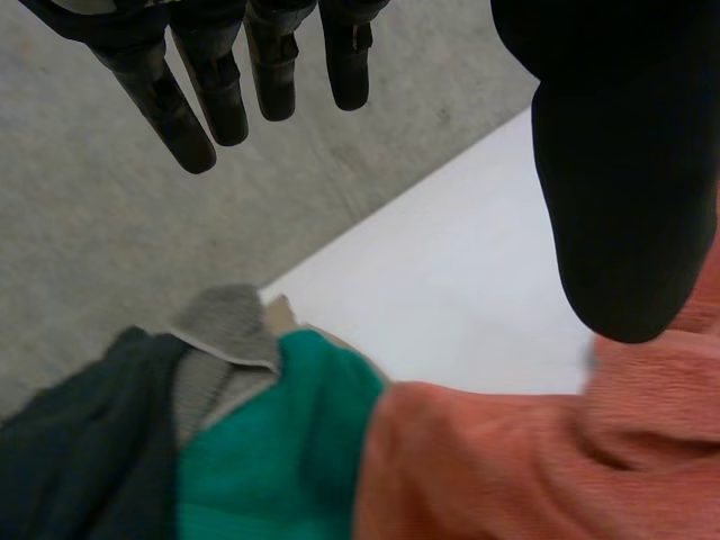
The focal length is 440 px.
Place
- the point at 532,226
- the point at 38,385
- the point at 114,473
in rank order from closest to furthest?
the point at 114,473
the point at 532,226
the point at 38,385

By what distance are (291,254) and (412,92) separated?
314mm

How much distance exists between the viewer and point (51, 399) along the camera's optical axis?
13.49 inches

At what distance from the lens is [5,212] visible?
523 millimetres

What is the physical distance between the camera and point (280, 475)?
282 mm

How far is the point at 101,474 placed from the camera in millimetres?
265

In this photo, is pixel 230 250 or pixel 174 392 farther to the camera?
pixel 230 250

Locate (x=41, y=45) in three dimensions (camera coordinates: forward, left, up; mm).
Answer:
(493, 360, 257)

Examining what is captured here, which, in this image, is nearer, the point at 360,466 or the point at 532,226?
the point at 360,466

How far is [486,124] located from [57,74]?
61.8cm

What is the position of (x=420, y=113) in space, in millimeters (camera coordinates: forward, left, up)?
(701, -94, 256)

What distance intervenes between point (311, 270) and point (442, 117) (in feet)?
1.08

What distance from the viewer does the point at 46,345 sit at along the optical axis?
0.58 m

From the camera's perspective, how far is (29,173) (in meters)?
0.52

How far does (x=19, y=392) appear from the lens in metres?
0.59

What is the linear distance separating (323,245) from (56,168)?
1.189 ft

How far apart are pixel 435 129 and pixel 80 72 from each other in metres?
0.50

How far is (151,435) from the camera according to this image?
0.30 meters

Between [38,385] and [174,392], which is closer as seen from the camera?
[174,392]

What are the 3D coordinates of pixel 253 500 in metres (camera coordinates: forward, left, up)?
(0.270, 0.066, -0.139)

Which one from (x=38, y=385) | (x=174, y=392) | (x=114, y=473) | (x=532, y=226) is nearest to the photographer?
(x=114, y=473)

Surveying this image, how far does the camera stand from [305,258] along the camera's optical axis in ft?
2.27

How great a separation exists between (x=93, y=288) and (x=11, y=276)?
0.09 meters
